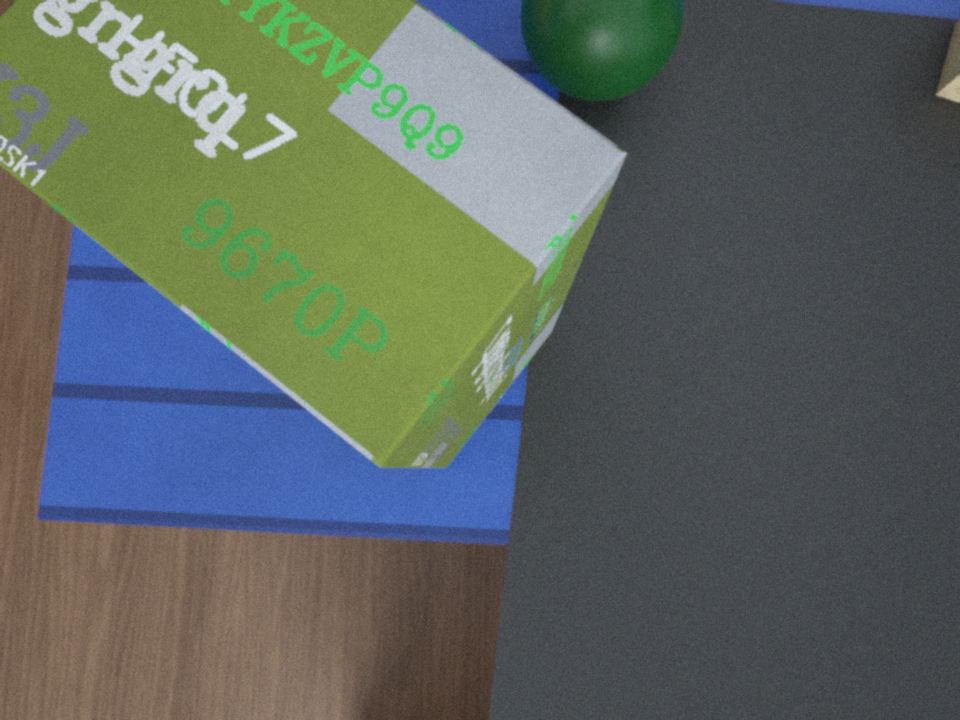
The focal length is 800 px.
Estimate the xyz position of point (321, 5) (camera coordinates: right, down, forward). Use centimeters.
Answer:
(-2.6, -5.7, 12.9)

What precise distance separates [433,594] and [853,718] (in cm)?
88.6

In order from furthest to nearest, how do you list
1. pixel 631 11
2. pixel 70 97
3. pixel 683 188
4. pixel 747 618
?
pixel 683 188 → pixel 747 618 → pixel 631 11 → pixel 70 97

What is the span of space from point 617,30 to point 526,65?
0.06 metres

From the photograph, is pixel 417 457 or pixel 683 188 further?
pixel 683 188

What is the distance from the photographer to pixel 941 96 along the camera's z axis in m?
0.30

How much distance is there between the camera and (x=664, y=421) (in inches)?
11.38

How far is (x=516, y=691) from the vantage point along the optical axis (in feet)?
0.91

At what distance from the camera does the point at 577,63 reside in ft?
0.87

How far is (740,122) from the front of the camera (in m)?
0.30

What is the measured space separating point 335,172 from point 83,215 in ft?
0.13

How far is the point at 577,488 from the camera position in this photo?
0.940 feet

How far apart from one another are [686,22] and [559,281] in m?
0.19

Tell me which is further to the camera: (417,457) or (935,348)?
(935,348)

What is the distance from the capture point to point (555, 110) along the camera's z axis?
12.6 centimetres

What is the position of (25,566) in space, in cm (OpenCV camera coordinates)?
(-64.5, 29.3, 113.0)

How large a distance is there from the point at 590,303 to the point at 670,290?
0.03 meters

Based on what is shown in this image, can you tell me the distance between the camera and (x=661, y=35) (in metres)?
0.26

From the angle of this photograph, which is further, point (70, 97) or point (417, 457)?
point (417, 457)

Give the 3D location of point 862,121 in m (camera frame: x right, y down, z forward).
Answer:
(0.146, -0.091, 0.303)

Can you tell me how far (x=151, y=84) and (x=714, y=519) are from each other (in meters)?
0.23

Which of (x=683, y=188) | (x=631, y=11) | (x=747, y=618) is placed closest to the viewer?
(x=631, y=11)

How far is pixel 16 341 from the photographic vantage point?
1.17 metres
